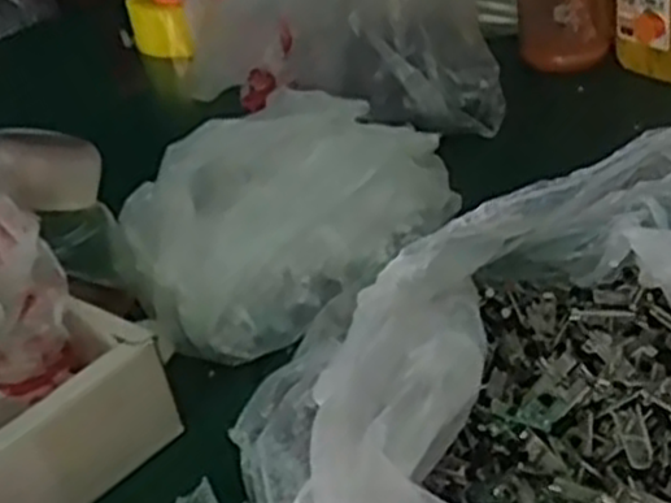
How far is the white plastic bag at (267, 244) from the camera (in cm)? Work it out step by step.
Opposite edges: (171, 341), (433, 133)
Physical span ≈ 21.8 cm
Span in pixels = √((433 - 171)² + (341 - 133)²) = 335 px
Focal length ≈ 970 px
Depth = focal length × physical span / span in pixels = 970 × 21.8 / 335 = 63.1 cm
